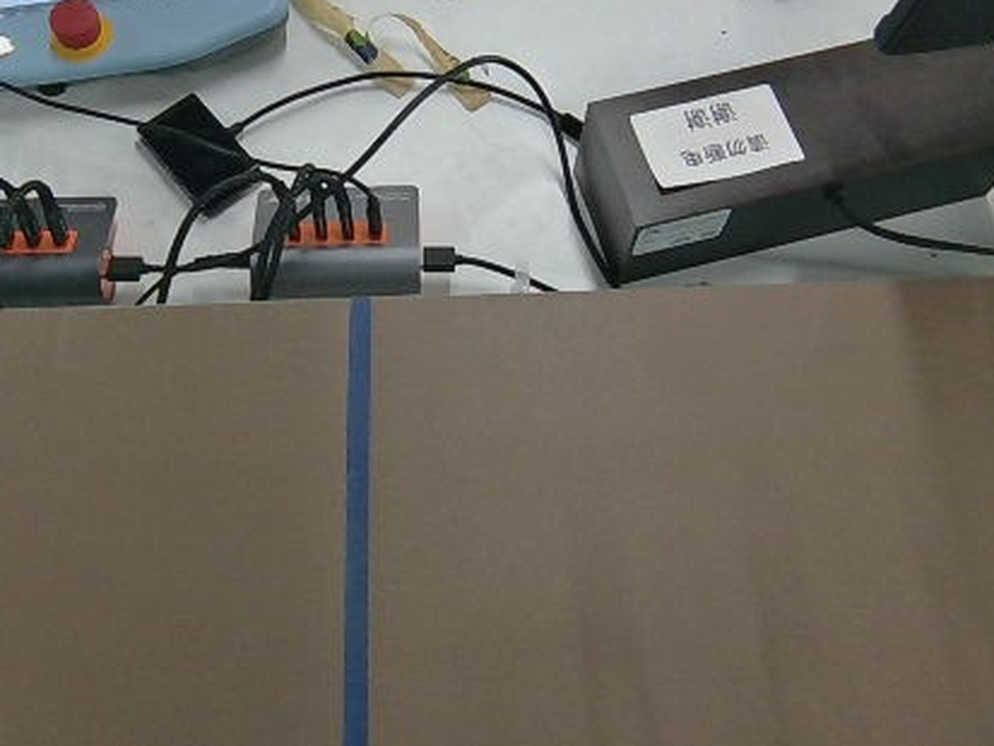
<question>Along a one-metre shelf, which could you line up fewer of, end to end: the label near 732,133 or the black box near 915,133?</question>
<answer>The black box</answer>
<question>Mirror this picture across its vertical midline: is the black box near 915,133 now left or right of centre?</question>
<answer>Left</answer>
